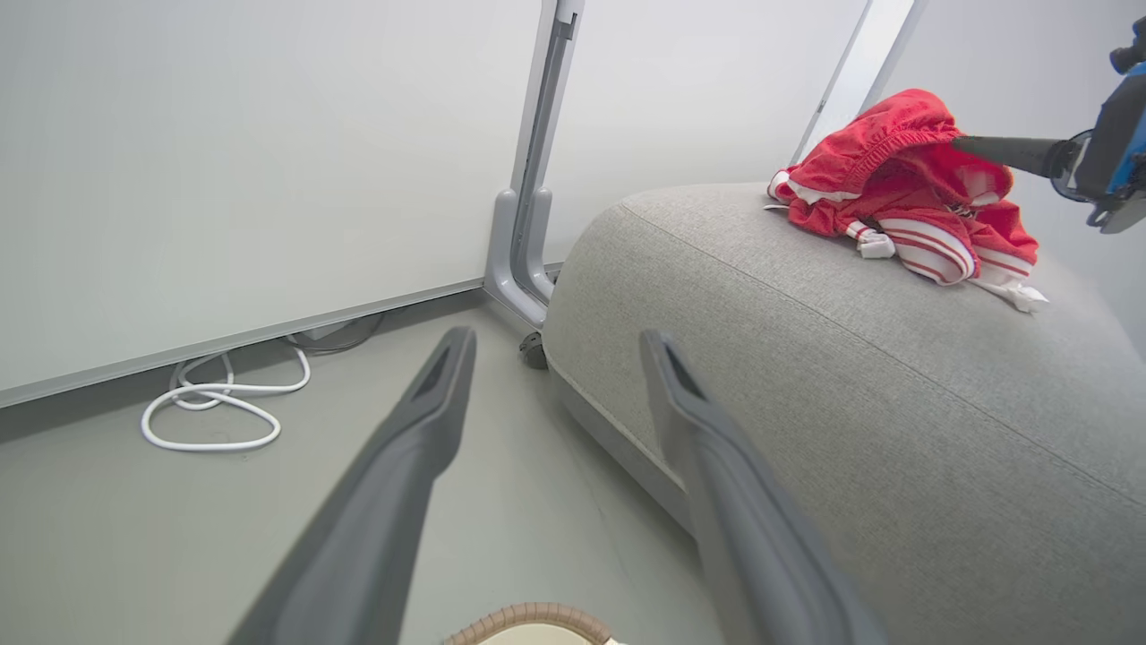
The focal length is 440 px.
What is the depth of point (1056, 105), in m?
0.973
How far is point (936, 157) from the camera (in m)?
0.368
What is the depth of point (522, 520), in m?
0.505
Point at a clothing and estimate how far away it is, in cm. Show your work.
Location: (895, 170)
Opposite edges: (900, 260), (959, 130)
Span in the image = √((959 - 900)² + (260 - 130)²) = 143 px
Physical span ≈ 11.6 cm
Distance from the camera = focal length × physical span / span in the image = 440 × 11.6 / 143 = 35.7 cm
